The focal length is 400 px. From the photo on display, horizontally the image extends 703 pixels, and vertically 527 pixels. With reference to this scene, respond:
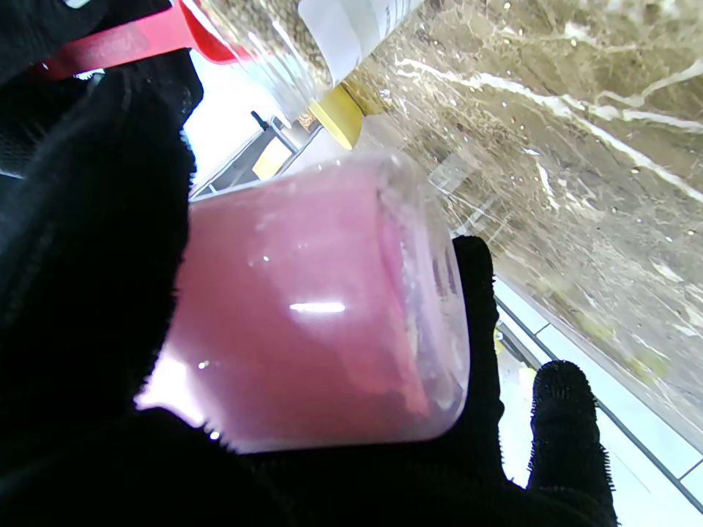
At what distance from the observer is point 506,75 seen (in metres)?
0.185

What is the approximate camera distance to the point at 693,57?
11.0 centimetres

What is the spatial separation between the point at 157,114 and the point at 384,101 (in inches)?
12.16

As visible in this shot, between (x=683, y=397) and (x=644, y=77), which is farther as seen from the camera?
(x=683, y=397)

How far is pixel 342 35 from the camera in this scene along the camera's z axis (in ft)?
0.416

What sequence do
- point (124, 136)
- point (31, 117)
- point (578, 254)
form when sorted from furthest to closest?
point (578, 254) → point (31, 117) → point (124, 136)

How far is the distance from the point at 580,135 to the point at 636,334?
0.196 m

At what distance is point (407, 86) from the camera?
0.924 feet

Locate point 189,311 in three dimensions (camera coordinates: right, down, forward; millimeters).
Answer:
(-34, 10, 82)

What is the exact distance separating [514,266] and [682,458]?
355 millimetres

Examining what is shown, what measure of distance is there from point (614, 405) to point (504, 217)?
39.3 centimetres

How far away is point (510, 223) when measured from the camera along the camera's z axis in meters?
0.329

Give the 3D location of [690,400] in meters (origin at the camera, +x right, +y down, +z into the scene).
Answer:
(0.258, 0.104, 0.307)

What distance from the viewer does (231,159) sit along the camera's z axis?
1.000 m

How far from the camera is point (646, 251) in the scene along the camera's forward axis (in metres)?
0.203

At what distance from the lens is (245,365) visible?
0.082 meters

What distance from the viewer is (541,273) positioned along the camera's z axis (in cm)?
36.7

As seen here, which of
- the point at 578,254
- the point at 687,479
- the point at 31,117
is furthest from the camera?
the point at 687,479

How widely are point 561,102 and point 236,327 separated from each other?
163 mm

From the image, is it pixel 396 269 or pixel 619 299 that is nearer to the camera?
pixel 396 269

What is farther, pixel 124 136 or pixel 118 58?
pixel 118 58

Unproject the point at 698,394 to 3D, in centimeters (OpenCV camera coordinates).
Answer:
(24.5, 9.3, 28.5)

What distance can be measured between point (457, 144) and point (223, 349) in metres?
0.256
